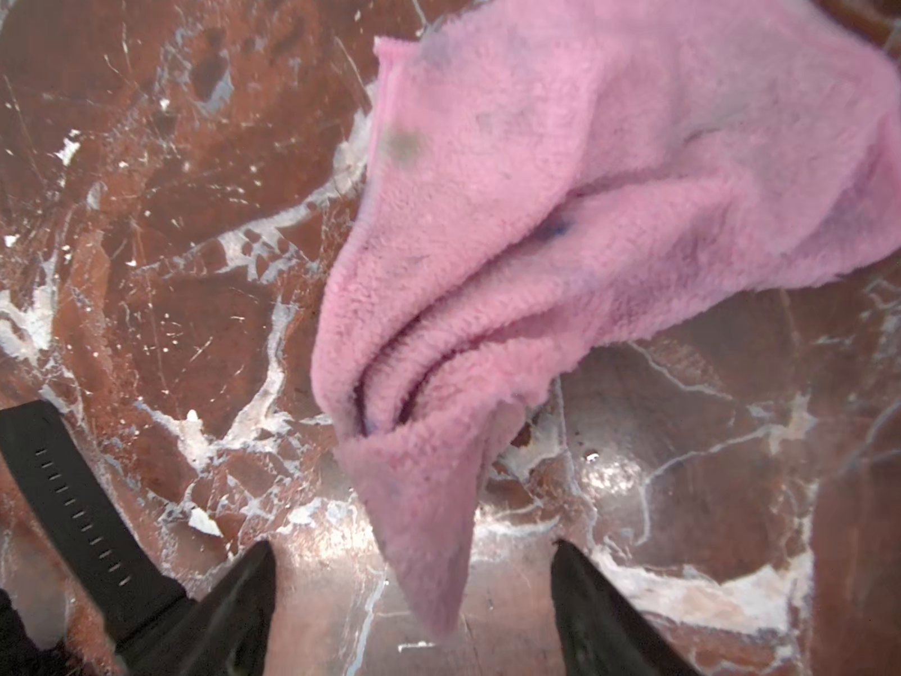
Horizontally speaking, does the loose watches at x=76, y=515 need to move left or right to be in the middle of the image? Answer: right
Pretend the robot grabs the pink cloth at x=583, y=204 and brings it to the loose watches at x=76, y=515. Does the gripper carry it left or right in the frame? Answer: left
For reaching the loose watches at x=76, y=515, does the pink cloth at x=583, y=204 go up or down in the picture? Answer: down
